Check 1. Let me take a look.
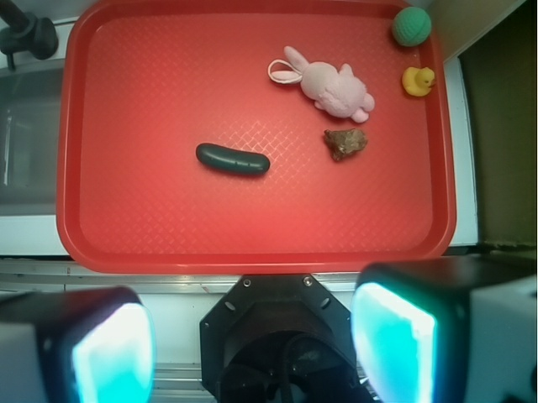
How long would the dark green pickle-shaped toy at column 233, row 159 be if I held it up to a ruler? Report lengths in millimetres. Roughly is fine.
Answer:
Looks like 73 millimetres.
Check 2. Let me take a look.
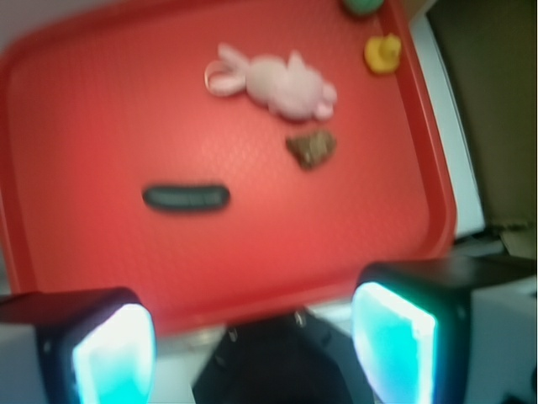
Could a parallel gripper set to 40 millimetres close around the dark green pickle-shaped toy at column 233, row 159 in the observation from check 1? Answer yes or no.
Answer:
Yes
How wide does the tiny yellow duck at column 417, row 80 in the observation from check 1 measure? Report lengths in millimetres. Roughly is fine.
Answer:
32 millimetres
